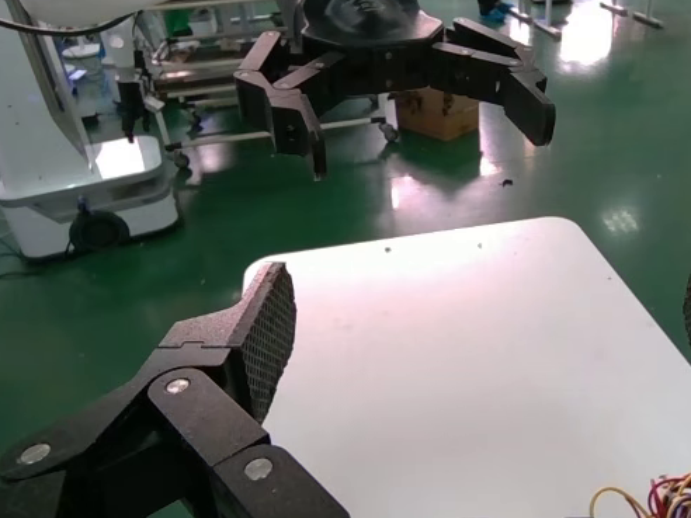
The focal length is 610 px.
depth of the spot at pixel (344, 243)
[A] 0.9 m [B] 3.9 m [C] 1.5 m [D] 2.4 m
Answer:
D
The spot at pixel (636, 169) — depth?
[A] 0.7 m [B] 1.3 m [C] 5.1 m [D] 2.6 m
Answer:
D
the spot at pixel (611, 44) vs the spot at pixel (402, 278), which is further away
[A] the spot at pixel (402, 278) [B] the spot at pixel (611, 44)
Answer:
B
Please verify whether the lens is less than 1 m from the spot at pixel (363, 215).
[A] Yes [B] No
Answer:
B
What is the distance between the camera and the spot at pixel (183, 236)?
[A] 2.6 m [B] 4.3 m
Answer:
A
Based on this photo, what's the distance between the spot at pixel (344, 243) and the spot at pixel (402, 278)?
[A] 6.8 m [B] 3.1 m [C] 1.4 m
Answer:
C
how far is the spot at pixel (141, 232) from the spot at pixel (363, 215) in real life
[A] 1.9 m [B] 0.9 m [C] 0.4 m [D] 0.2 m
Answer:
B
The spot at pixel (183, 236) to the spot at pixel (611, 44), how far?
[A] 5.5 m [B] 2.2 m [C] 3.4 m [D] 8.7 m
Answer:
C
